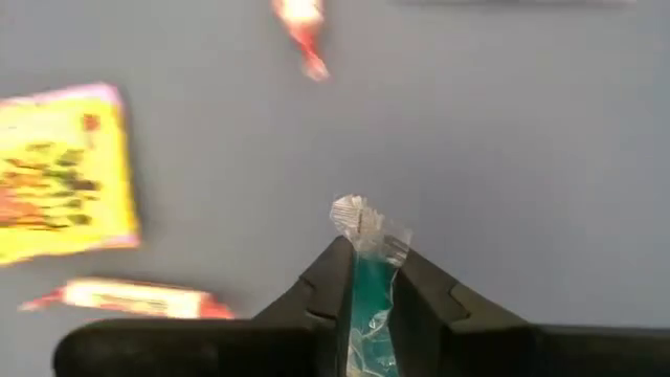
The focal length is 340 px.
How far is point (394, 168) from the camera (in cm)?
12.7
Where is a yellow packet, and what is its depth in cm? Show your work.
Location: (66, 197)
Opposite edges: (49, 93), (70, 253)
Apparent span = sqrt((70 - 49)^2 + (253 - 93)^2) = 161 px
Physical span ≈ 6.5 cm
Depth = focal length * physical span / apparent span = 340 * 6.5 / 161 = 13.7 cm
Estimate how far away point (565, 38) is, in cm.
11.2
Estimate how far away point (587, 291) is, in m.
0.121
